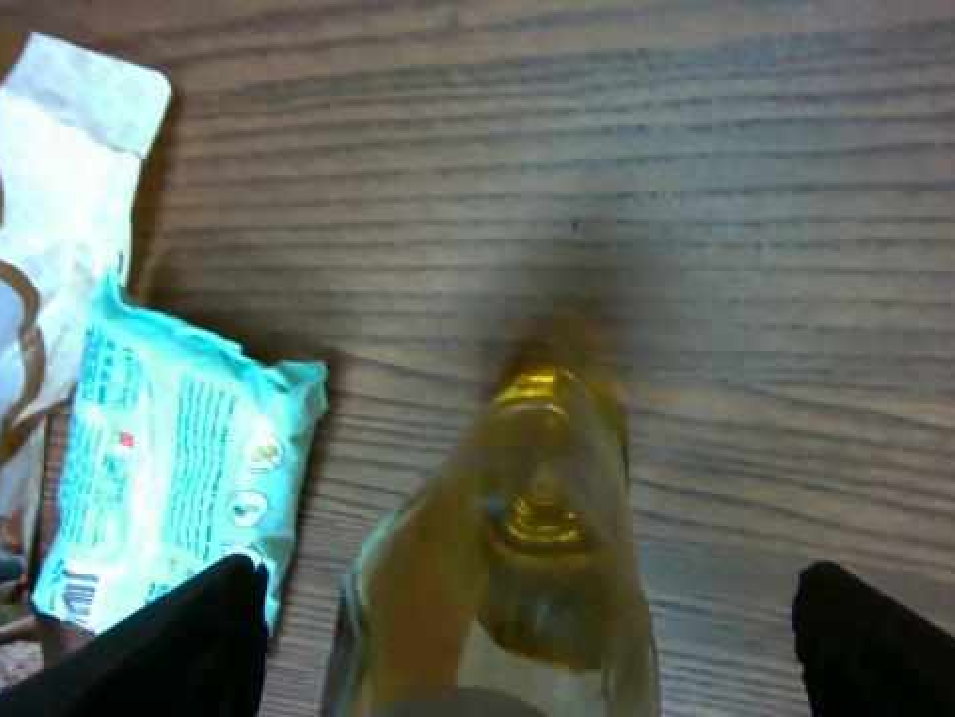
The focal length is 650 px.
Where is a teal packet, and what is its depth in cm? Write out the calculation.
Pixel: (191, 419)
Edges: (68, 448), (297, 499)
Size in pixels = √((297 - 68)² + (499 - 448)²) = 235 px
Actual size ≈ 7.0 cm
Distance from the camera = focal length · actual size / size in pixels = 650 · 7.0 / 235 = 19.4 cm
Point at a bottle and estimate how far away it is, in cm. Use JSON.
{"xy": [494, 626], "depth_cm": 7.1}
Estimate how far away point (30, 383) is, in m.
0.201
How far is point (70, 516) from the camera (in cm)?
19.5
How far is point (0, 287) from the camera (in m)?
0.201
